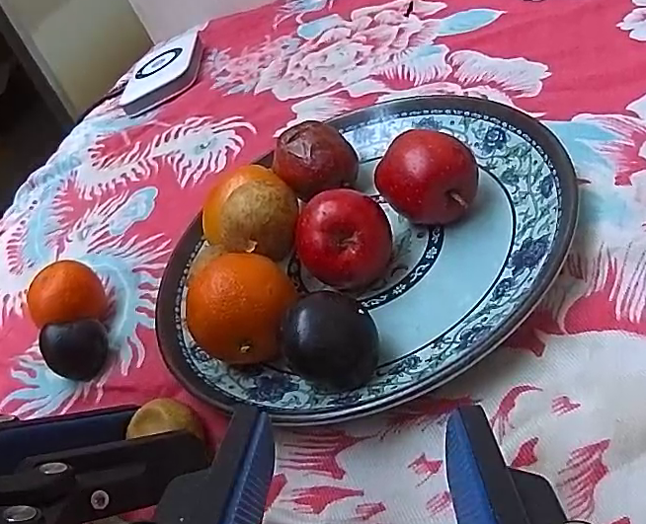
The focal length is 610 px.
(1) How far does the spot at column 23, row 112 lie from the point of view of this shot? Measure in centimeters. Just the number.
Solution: 258.8
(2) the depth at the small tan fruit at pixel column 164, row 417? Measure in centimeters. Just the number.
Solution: 16.9
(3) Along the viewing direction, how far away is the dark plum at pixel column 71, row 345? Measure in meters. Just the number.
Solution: 0.219
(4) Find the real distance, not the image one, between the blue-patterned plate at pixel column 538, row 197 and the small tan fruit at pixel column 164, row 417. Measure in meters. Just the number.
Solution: 0.133
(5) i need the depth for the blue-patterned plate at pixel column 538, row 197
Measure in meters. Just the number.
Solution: 0.183
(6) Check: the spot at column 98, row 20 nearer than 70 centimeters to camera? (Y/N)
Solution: N
